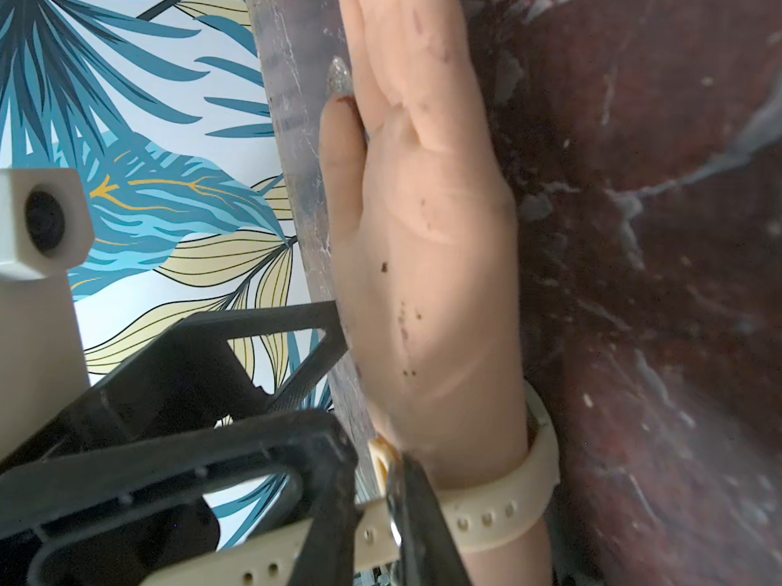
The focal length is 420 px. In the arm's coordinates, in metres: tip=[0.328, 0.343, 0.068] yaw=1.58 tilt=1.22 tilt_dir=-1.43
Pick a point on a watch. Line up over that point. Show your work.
Watch: pixel (496, 513)
Spot straight below the gripper: (463, 449)
Gap right in the image ≈ 0.010 m
Gap up in the image ≈ -0.011 m
Image right, in the arm's axes = (cos(yaw), sin(yaw)) = (cos(1.58), sin(1.58)) = (-0.009, 1.000)
Image up, in the arm's axes = (-sin(yaw), cos(yaw)) = (-1.000, -0.009)
Move = gap right · image right + gap up · image up = 0.010 · (-0.009, 1.000) + (-0.011) · (-1.000, -0.009) = (0.011, 0.010) m
Goal = tip + move = (0.328, 0.343) + (0.011, 0.010) = (0.339, 0.353) m
Distance to move = √(0.011² + 0.010²) = 0.015 m
Lined up to begin with (within 0.02 m)? 0.015 < 0.02, so yes
